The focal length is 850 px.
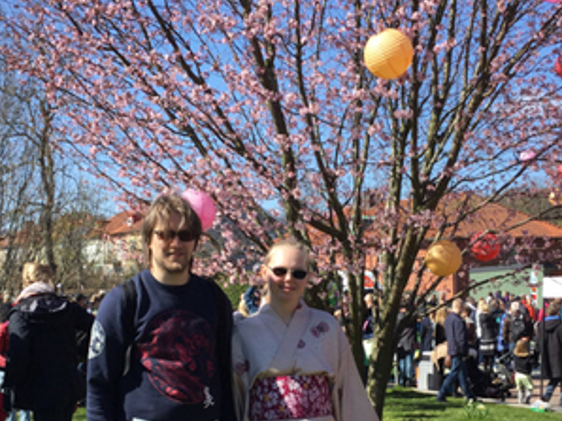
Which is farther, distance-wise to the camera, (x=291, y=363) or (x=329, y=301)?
(x=329, y=301)

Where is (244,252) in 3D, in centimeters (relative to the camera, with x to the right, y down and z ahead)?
(-36, 41, 836)

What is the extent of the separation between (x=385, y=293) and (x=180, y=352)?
5085 millimetres

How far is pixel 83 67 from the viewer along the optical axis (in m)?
7.76

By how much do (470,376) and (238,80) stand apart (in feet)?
31.3

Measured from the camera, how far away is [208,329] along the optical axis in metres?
3.22

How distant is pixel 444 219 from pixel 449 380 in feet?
25.4

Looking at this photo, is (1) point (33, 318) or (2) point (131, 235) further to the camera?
(2) point (131, 235)

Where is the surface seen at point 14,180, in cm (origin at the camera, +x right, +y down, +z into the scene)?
(-474, -52, 1528)

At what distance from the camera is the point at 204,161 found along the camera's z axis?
758 centimetres

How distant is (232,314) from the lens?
344 cm

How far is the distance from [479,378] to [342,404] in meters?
13.0

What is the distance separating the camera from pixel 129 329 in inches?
123

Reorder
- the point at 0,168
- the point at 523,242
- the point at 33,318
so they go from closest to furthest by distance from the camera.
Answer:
the point at 33,318
the point at 523,242
the point at 0,168

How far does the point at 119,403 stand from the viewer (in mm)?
3117

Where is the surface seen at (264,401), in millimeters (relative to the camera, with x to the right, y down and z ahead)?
(-64, 760, 3337)

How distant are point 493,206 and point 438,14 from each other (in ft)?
7.65

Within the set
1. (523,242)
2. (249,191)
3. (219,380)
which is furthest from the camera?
(523,242)

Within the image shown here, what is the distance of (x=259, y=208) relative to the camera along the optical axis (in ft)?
25.8

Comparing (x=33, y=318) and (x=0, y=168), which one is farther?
(x=0, y=168)

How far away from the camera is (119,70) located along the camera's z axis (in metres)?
7.63

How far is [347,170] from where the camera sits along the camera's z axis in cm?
776

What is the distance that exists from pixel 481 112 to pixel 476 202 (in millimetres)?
1047
